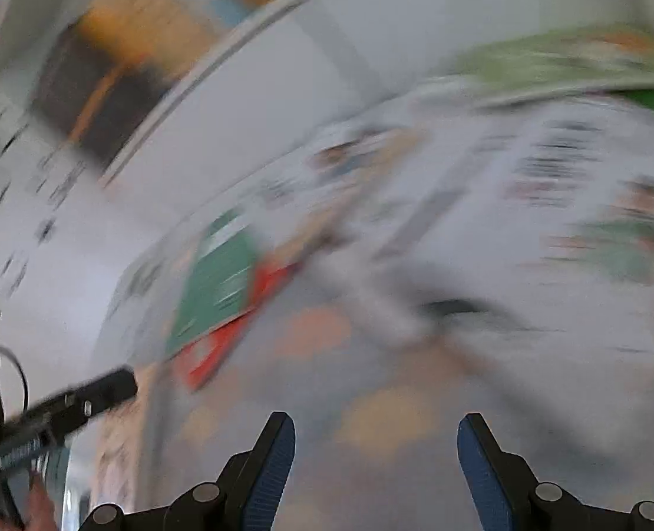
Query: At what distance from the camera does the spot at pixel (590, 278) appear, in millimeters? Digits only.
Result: 134
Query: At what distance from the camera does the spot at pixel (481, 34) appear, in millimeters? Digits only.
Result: 327
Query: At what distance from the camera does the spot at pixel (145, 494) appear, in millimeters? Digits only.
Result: 263
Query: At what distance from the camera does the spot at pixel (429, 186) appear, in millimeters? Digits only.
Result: 231
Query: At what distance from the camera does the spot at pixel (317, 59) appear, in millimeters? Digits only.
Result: 393
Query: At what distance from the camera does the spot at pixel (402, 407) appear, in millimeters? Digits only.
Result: 167
